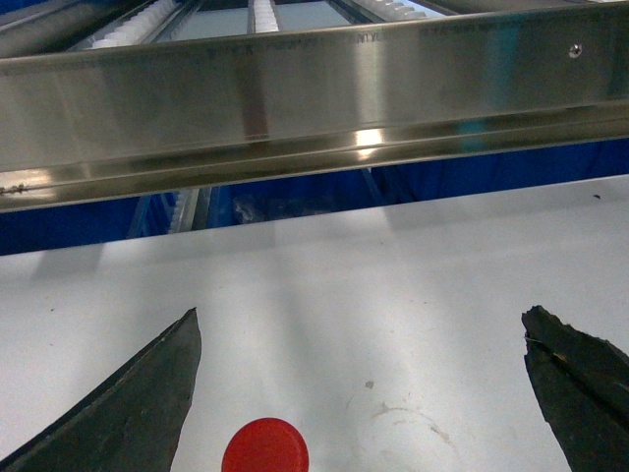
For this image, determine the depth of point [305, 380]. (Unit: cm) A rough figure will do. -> Around 27 cm.
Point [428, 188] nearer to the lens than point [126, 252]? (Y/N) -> N
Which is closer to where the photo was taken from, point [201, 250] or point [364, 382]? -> It's point [364, 382].
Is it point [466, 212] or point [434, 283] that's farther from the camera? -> The more distant is point [466, 212].
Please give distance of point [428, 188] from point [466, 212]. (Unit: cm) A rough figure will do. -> approx 40 cm
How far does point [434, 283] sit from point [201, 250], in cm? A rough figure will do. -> Straight line: 20 cm.
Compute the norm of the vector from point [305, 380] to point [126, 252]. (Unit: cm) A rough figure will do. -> They're about 21 cm apart.
